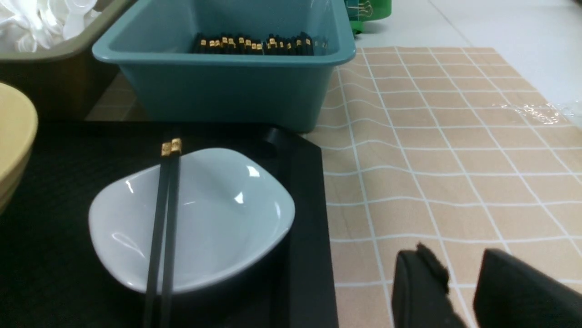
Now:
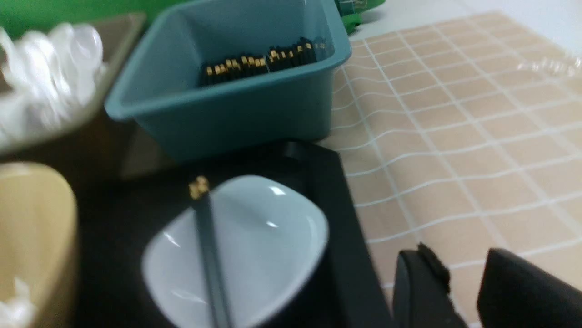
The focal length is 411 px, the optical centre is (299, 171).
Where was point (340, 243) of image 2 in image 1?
[303, 236]
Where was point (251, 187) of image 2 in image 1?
[227, 161]
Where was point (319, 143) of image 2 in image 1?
[302, 136]
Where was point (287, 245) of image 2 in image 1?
[249, 227]
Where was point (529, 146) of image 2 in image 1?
[497, 184]
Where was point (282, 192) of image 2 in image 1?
[256, 173]
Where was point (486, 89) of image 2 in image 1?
[469, 123]
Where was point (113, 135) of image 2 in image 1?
[92, 77]
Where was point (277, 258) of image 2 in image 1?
[235, 237]
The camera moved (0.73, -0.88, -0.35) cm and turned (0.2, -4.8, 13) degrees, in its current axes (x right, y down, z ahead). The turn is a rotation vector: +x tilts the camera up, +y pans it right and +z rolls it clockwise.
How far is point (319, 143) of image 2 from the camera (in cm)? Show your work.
Same point in image 1: (302, 136)
Lens distortion: small
Without the rotation = (302, 136) rotated by (-0.2, 4.8, -13) degrees = (328, 134)
Disparity in x = 328 - 319 = 9 px, too small to triangulate
Depth by eye ~ 42.1 cm
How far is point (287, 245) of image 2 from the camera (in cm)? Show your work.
Same point in image 1: (249, 227)
Lens distortion: small
Without the rotation = (249, 227) rotated by (-0.2, 4.8, -13) degrees = (297, 234)
Disparity in y = 234 - 245 = -11 px
Pixels from centre = 234 - 171 = 63 px
Depth = (focal length * move down - pixels from centre * move ahead) / disparity = (411 * (-0.88) - 63 * (-0.35)) / (-11) = (-361.68 - (-22.05)) / (-11) = -339.63 / (-11) = 30.9 cm
